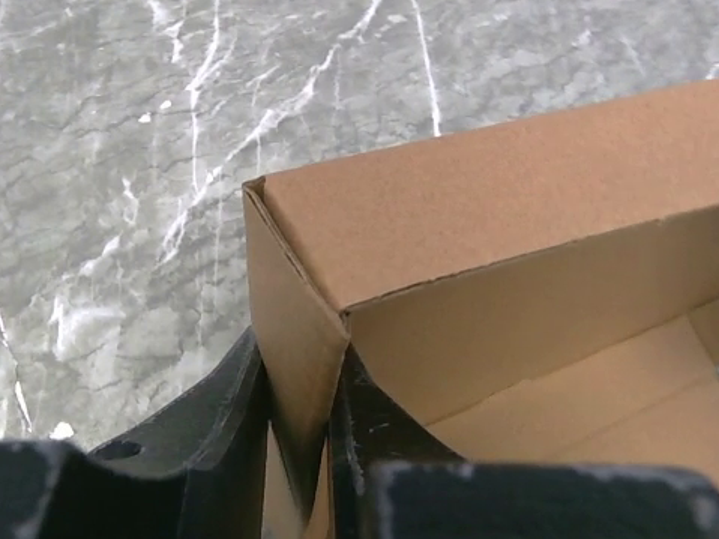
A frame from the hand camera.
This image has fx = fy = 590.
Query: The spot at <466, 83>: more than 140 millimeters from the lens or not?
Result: yes
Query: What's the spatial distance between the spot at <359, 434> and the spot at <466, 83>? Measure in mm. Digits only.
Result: 233
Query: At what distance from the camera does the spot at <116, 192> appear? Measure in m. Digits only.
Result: 0.213
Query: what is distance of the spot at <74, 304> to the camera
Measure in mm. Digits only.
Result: 194
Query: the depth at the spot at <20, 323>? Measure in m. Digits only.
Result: 0.187
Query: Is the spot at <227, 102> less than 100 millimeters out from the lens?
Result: no
